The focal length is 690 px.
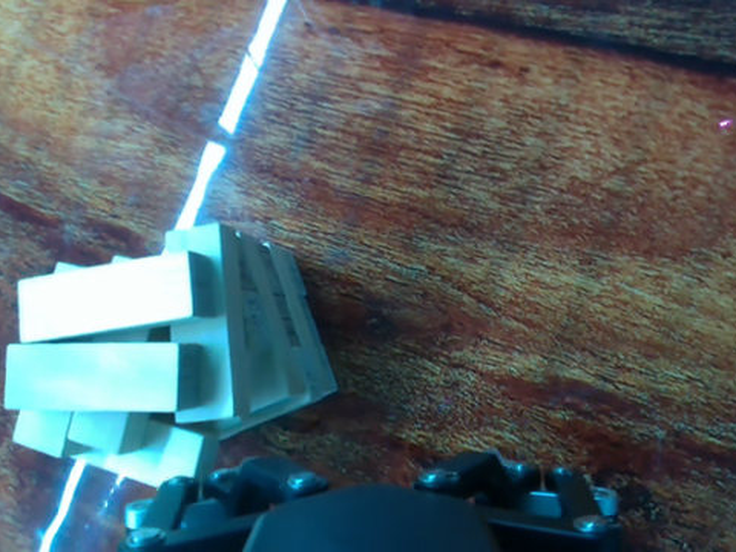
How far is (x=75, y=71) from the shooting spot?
1.353 ft

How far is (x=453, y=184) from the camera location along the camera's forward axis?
0.336 m

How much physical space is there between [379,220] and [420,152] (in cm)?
3.9

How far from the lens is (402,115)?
0.348 meters

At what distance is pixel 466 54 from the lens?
0.342 meters

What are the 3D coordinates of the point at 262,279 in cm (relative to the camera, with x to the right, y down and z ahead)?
(-4.6, 0.2, 30.5)

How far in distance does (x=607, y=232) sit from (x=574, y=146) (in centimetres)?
4.3

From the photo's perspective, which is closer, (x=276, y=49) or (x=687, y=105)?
(x=687, y=105)

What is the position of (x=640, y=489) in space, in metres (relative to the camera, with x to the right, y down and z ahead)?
(0.116, 0.091, 0.296)

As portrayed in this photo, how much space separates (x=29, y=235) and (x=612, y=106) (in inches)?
12.85

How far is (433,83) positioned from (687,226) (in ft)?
0.452

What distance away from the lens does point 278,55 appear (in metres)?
0.373

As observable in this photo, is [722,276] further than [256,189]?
No

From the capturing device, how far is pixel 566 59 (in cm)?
32.7

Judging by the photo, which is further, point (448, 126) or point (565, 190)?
point (448, 126)

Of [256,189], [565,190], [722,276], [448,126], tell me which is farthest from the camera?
[256,189]

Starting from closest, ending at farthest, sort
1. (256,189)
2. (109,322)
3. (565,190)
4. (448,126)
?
(109,322)
(565,190)
(448,126)
(256,189)

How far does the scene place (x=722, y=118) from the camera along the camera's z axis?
0.303 meters

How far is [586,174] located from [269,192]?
0.526 feet

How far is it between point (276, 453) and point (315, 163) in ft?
0.486

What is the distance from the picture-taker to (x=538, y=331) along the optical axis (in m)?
0.316

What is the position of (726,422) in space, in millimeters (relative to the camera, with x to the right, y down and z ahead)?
(150, 61, 289)

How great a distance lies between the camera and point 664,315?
301 mm
